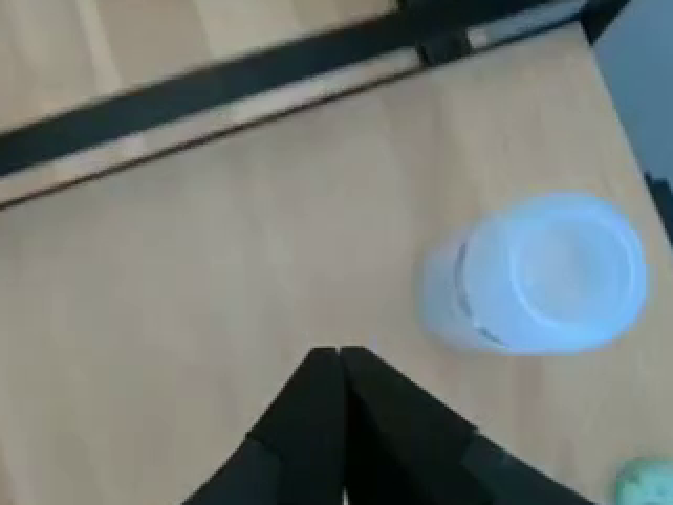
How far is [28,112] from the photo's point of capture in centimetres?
33.2

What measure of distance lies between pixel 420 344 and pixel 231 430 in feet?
0.186

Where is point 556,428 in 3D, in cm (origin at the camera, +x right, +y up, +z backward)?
(5.9, -4.8, -19.0)

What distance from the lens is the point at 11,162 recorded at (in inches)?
5.96

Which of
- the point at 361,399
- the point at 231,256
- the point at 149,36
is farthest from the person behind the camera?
the point at 149,36

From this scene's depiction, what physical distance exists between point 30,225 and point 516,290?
0.425ft

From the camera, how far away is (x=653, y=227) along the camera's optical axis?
7.88 inches

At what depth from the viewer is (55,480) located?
0.570 ft

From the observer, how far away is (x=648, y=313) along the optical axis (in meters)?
0.196

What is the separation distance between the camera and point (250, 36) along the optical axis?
1.143 ft

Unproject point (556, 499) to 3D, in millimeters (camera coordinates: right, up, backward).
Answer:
(20, -23, -64)

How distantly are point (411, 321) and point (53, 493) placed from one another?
0.352ft

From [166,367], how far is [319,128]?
0.079m

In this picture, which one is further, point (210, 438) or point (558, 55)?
point (558, 55)

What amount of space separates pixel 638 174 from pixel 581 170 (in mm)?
17

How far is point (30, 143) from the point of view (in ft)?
0.501

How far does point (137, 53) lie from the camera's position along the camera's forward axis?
34.1 cm

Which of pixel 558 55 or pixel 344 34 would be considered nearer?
pixel 344 34

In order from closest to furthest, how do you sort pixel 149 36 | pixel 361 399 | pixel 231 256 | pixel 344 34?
pixel 361 399
pixel 344 34
pixel 231 256
pixel 149 36

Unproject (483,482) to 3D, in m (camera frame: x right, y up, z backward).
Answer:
(0.014, -0.022, -0.067)

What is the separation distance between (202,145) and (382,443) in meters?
0.131

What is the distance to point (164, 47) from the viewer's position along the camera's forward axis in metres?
0.343

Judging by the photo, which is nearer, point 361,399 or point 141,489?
point 361,399
